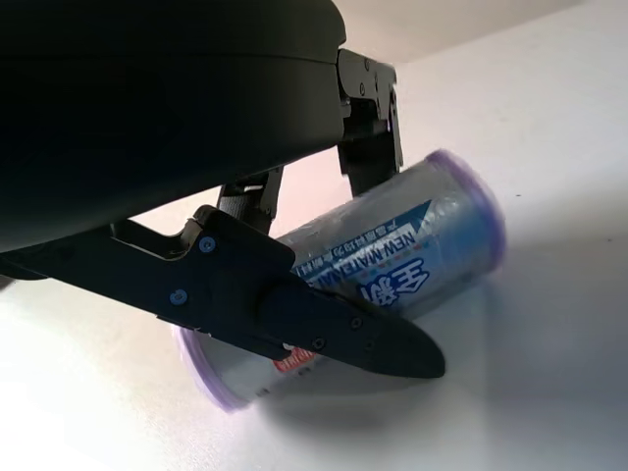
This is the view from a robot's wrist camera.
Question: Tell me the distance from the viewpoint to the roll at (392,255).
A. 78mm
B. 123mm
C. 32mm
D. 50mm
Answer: B. 123mm

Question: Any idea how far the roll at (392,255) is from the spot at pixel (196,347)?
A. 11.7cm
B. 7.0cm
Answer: B. 7.0cm

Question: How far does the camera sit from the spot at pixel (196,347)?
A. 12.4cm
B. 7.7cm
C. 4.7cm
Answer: A. 12.4cm

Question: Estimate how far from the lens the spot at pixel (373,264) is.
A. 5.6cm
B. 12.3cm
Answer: B. 12.3cm

